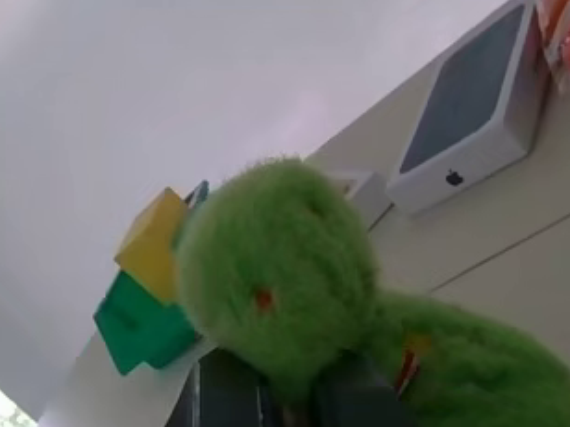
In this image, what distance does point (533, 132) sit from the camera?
448 millimetres

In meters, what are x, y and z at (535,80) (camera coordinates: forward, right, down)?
(0.478, 0.153, -0.081)

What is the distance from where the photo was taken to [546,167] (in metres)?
0.406

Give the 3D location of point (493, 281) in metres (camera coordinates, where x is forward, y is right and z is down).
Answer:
(0.361, 0.100, 0.034)

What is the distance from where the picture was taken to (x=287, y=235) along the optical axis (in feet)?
0.285

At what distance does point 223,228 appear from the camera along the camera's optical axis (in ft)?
0.288

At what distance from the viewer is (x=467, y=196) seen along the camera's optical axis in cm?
45.4

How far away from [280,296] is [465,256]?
329mm

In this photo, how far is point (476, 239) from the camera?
0.405 m

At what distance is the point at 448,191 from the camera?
1.536ft

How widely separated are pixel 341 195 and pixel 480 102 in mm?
403

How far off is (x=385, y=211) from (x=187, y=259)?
44.7cm

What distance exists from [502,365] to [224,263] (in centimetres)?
4.2

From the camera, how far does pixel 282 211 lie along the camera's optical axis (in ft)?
0.289

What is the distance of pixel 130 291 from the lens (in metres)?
0.708

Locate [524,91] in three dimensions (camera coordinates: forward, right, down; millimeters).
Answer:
(462, 142, -72)

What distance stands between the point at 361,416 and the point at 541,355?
1.49 inches
